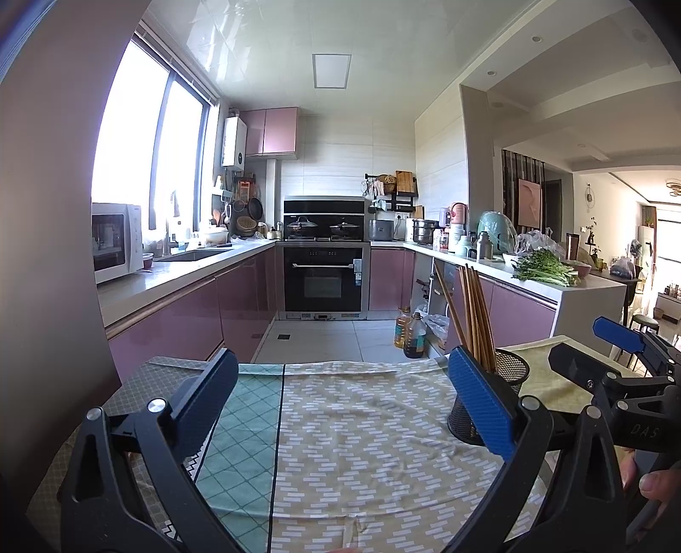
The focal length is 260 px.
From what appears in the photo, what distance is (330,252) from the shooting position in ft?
7.89

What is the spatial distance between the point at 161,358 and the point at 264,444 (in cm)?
28.1

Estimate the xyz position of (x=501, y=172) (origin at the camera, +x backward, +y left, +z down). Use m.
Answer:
(-2.821, -2.098, -1.359)

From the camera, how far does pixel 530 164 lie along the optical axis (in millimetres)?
2850

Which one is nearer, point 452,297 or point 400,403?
point 400,403

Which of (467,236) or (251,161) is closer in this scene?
(467,236)

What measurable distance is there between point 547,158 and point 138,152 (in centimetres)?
479.5

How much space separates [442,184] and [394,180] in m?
0.71

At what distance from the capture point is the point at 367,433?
0.27 meters

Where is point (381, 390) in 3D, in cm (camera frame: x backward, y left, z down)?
(-35.9, -5.7, 17.0)

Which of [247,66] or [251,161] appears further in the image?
[251,161]

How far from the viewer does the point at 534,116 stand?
177.7cm

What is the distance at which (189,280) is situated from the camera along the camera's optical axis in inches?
31.38

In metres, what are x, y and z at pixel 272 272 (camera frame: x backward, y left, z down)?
(-2.366, 0.652, -0.020)

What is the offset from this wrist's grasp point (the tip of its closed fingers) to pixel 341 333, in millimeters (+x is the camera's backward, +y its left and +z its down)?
(-2136, 18, 476)

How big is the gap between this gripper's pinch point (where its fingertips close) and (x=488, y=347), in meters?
0.24

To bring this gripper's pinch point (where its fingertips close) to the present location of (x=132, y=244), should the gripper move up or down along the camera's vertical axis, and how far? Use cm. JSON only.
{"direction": "up", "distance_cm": 13.6}

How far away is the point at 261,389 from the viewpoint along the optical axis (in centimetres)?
34.7

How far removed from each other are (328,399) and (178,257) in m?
1.38

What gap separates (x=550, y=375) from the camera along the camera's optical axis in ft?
1.08

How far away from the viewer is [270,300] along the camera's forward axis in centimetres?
228.3

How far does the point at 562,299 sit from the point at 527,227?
310.5 cm

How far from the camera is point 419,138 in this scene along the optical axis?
103.28 inches

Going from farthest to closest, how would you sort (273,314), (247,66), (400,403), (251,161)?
(251,161), (273,314), (247,66), (400,403)

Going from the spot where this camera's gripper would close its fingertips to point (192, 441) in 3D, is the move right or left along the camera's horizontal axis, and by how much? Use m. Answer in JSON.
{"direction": "left", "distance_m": 0.050}

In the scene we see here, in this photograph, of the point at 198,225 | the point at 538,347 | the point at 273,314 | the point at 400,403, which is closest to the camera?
the point at 400,403

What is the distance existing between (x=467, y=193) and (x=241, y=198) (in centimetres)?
217.5
